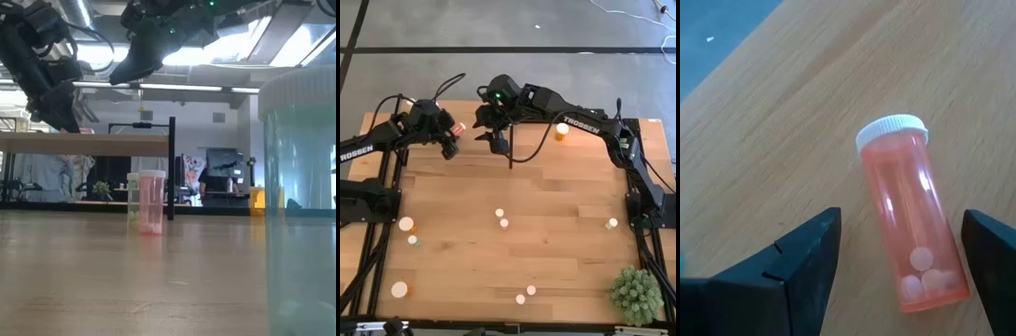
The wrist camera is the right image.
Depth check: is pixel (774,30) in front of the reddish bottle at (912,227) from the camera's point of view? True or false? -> false
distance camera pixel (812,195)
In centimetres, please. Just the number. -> 12.9
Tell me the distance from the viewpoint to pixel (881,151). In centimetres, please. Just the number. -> 11.7
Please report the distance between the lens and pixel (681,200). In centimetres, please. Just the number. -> 14.3
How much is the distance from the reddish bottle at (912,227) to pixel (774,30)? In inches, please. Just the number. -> 5.4
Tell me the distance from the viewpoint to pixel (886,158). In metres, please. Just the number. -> 0.116
